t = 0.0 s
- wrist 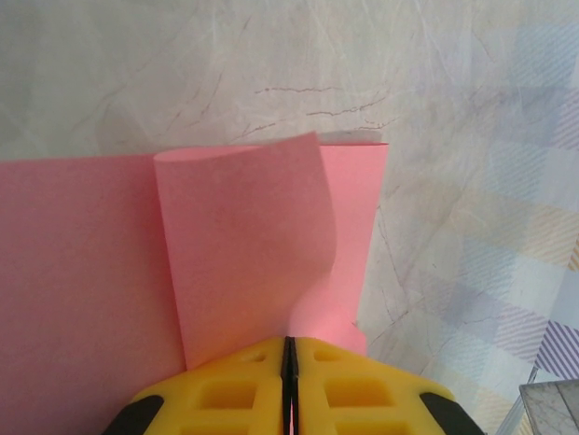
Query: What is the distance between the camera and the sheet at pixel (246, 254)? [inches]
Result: 2.9 inches.
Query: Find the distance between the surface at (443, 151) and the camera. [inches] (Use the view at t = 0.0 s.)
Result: 5.0 inches.
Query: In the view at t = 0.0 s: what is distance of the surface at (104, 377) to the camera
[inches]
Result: 2.4 inches.
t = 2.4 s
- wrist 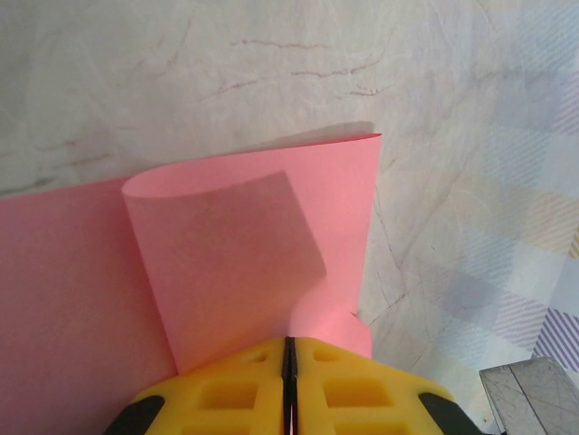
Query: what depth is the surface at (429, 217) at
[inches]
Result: 5.3 inches.
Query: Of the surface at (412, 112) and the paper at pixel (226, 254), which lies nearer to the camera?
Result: The paper at pixel (226, 254).
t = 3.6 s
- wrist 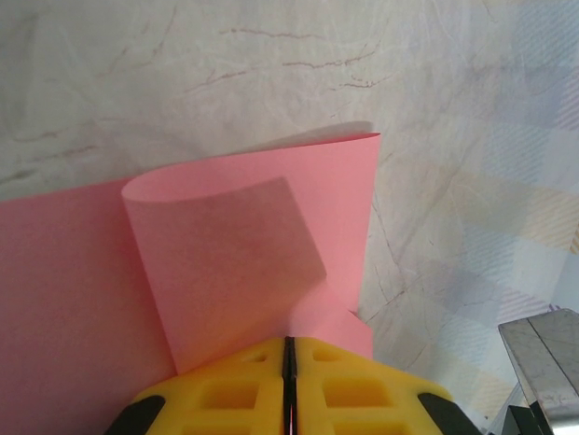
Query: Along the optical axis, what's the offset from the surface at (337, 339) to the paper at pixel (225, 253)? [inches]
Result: -1.5 inches.
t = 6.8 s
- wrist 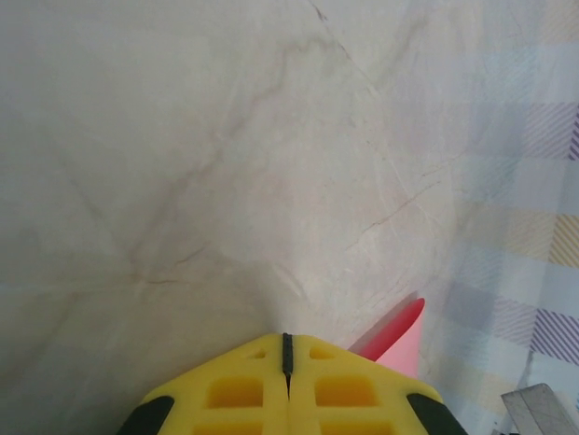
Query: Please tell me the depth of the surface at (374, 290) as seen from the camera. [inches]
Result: 5.2 inches.
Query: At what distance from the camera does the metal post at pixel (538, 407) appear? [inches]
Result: 6.9 inches.
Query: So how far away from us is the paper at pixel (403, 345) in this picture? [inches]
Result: 6.0 inches.
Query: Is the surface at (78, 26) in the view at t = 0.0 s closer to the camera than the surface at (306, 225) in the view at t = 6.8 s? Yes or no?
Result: Yes.
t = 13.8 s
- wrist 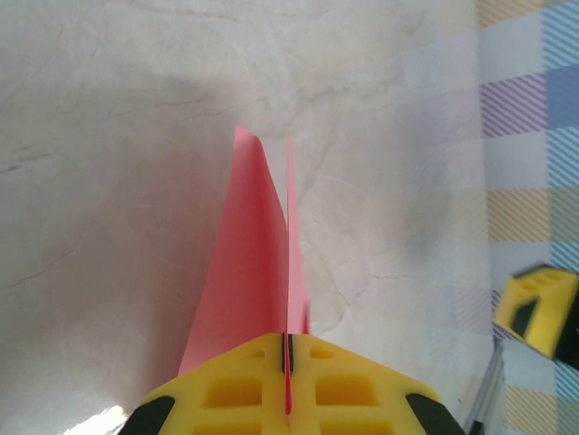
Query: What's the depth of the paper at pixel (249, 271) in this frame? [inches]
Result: 5.9 inches.
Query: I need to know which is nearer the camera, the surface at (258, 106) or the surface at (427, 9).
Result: The surface at (258, 106).
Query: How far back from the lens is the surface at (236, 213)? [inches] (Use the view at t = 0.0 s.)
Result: 2.7 inches.
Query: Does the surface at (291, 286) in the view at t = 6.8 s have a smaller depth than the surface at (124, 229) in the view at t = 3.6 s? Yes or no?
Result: No.
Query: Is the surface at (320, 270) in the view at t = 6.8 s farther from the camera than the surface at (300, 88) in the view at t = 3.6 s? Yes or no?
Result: Yes.
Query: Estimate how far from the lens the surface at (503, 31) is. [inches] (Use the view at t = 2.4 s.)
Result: 5.3 inches.
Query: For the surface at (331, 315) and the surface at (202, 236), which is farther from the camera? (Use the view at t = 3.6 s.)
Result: The surface at (331, 315).
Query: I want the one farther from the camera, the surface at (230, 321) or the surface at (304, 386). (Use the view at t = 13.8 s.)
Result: The surface at (230, 321).
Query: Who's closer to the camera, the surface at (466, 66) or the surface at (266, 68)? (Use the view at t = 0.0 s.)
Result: The surface at (266, 68).
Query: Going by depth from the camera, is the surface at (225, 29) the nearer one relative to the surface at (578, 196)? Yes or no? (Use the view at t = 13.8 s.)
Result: Yes.
